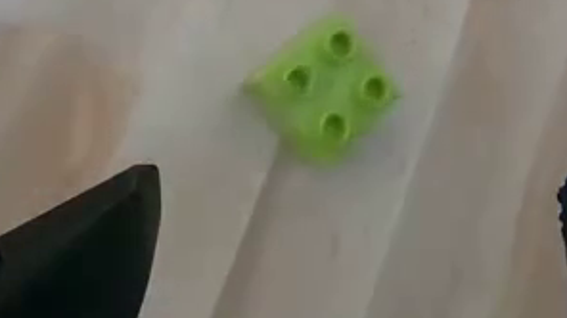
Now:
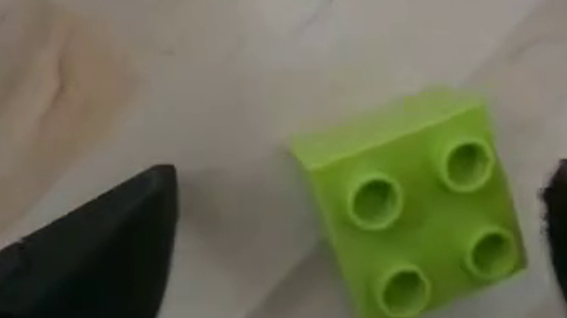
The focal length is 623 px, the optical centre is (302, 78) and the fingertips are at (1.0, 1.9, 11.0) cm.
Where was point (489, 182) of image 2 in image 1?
[358, 50]
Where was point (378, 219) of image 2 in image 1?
[304, 90]
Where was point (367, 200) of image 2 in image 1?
[296, 82]
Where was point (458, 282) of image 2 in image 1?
[365, 113]
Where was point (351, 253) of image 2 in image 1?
[297, 114]
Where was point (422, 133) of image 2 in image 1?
[311, 38]
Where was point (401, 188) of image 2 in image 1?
[311, 68]
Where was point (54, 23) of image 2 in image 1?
[83, 59]
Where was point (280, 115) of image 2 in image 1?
[229, 66]
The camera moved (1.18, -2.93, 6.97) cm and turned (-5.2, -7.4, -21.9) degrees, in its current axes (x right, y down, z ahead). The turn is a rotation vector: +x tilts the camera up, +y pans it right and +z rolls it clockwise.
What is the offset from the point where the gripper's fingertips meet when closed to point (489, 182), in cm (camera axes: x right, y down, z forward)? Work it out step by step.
Match in image 1: (358, 50)
Lens distortion: small
Corrected for the turn = (358, 50) rotated by (5.2, 7.4, 21.9) degrees = (457, 32)
Parallax in y = 32 - 182 = -150 px
Pixels from centre = 32 - 78 = -46 px
Depth = (focal length * move down - pixels from centre * move ahead) / parallax = (623 * (-2.93) - (-46) * 6.97) / (-150) = (-1825.39 - (-320.62)) / (-150) = -1504.77 / (-150) = 10.0 cm
Right of the camera = (x - centre x) * depth / focal length = (489 - 302) * 10.0 / 623 = 3.0 cm
Down from the camera = (y - centre y) * depth / focal length = (182 - 78) * 10.0 / 623 = 1.7 cm
From the fingertips = (right, down, depth) - fingertips = (3.0, 1.7, 10.0) - (1.0, 1.9, 11.0) = (2.0, -0.2, -1.0) cm
Is that point where the fingertips would close? maybe
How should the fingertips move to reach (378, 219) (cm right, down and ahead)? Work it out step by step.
Match in image 1: (304, 90)
Lens distortion: small
Corrected for the turn = (304, 90) rotated by (5.2, 7.4, 21.9) degrees = (389, 50)
Parallax in y = 50 - 219 = -169 px
Pixels from centre = 50 - 78 = -28 px
Depth = (focal length * move down - pixels from centre * move ahead) / parallax = (623 * (-2.93) - (-28) * 6.97) / (-169) = (-1825.39 - (-195.16)) / (-169) = -1630.23 / (-169) = 9.6 cm
Right of the camera = (x - centre x) * depth / focal length = (378 - 302) * 9.6 / 623 = 1.2 cm
Down from the camera = (y - centre y) * depth / focal length = (219 - 78) * 9.6 / 623 = 2.2 cm
From the fingertips = (right, down, depth) - fingertips = (1.2, 2.2, 9.6) - (1.0, 1.9, 11.0) = (0.2, 0.3, -1.4) cm
Is that point where the fingertips would close? yes
